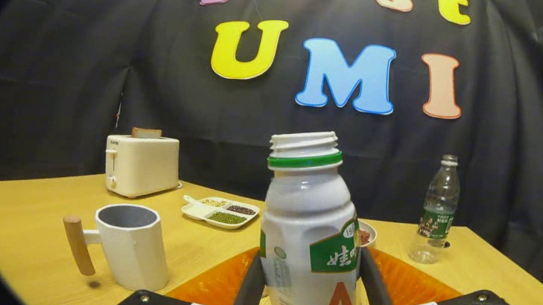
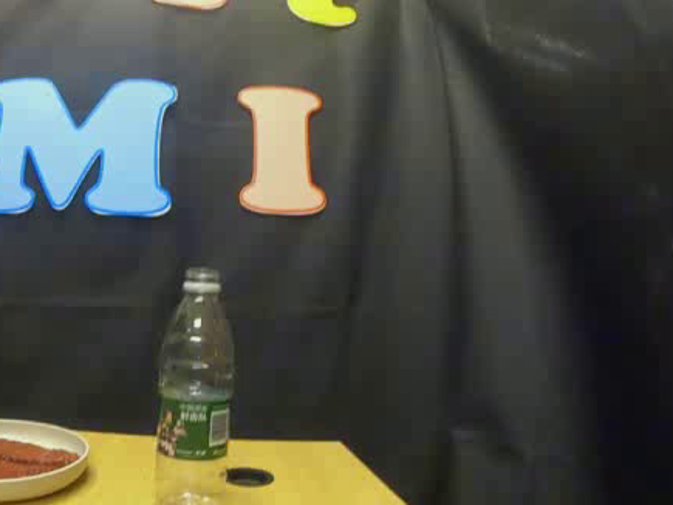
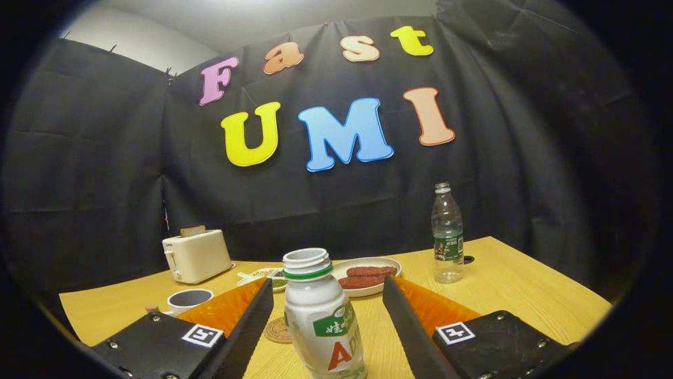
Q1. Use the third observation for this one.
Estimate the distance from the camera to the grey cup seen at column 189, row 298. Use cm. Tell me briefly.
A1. Its depth is about 26.5 cm.

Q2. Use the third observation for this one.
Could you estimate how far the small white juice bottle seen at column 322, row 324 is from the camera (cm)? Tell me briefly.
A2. Estimated at 12.8 cm.

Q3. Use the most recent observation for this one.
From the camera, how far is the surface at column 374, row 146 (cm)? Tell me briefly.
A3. It's about 85.2 cm away.

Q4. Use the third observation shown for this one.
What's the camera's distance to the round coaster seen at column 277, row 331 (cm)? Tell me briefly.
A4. About 29.1 cm.

